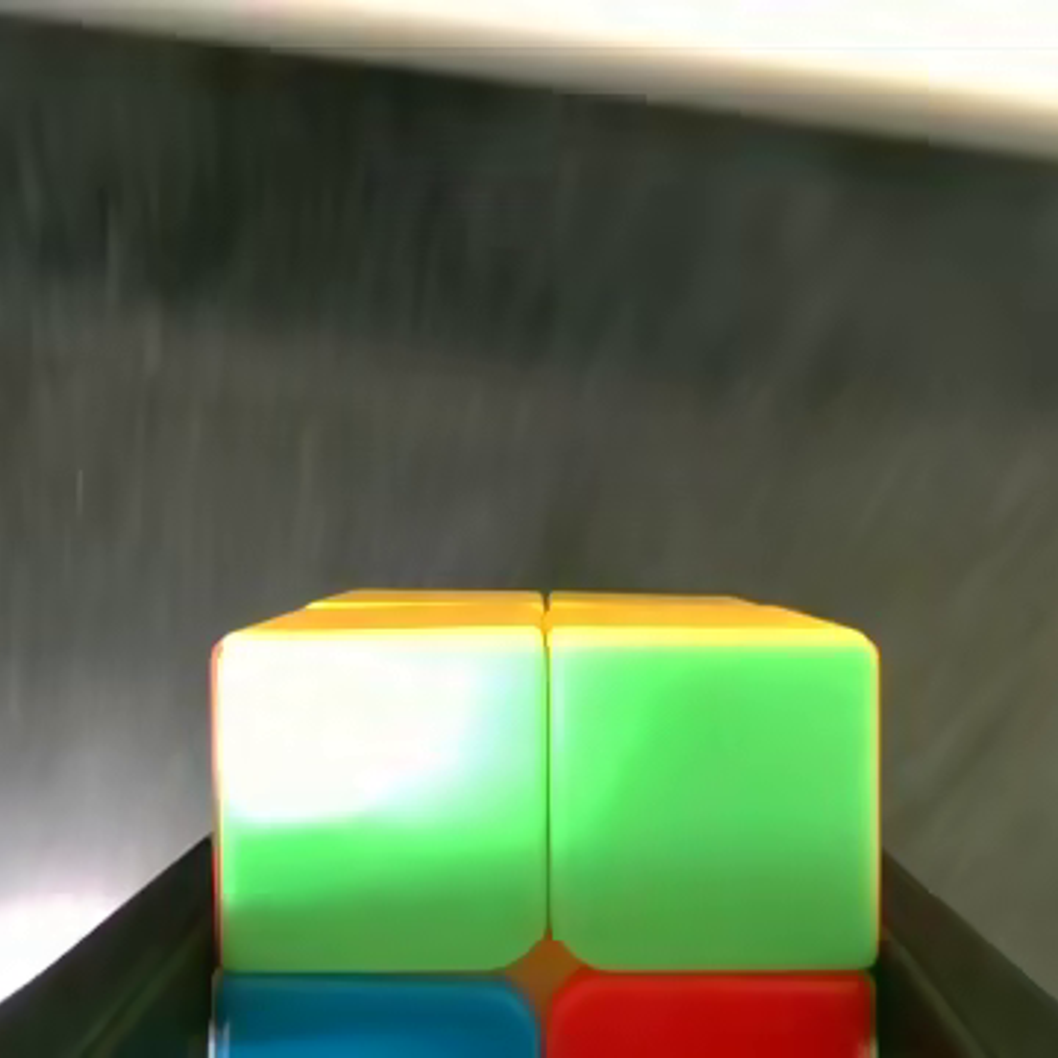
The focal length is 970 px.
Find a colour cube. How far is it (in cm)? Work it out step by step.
Position in the image: (548, 783)
Endpoints: (218, 824), (877, 824)
Size in pixels = 877 - 218 = 659 px
Real size ≈ 5.0 cm
Depth = focal length * real size / size in pixels = 970 * 5.0 / 659 = 7.4 cm
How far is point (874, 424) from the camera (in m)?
0.22
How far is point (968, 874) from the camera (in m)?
0.20
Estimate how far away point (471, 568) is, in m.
0.20
